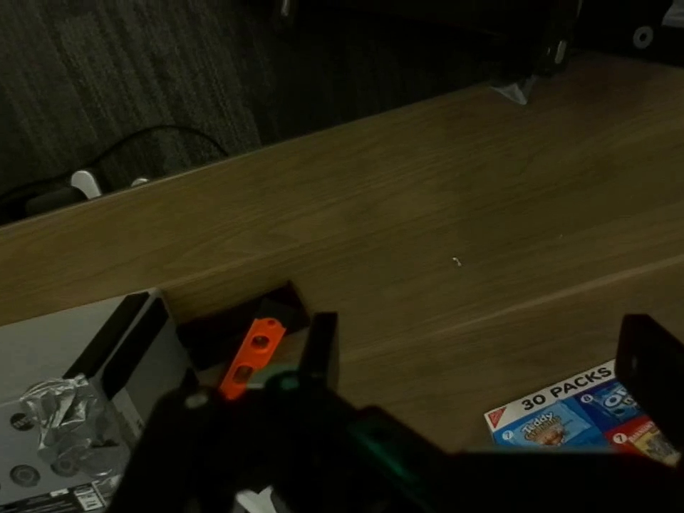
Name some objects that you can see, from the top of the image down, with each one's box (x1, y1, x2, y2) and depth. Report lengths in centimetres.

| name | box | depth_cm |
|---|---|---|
| orange level tool | [219, 317, 286, 400] | 63.6 |
| crumpled clear plastic wrap | [20, 375, 129, 480] | 44.2 |

